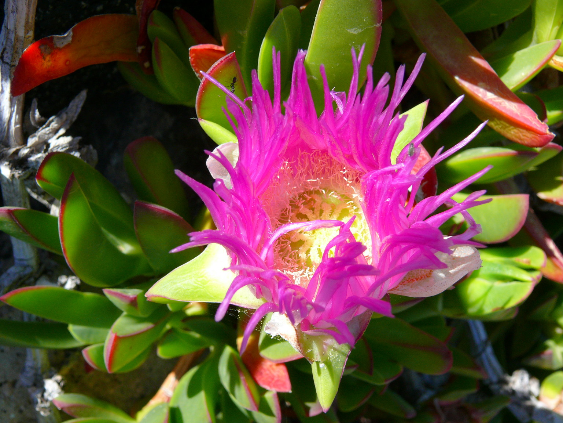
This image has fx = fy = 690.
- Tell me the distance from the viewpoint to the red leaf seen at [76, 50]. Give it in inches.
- 7.4 in from the camera.
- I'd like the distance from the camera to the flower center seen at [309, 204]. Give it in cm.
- It's roughly 19.3 cm from the lens.
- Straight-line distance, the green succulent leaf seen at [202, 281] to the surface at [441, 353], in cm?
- My estimate is 7.6 cm.
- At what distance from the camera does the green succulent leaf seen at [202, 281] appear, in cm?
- Roughly 15.8 cm from the viewpoint.
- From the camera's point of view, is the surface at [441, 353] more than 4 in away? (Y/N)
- Y.
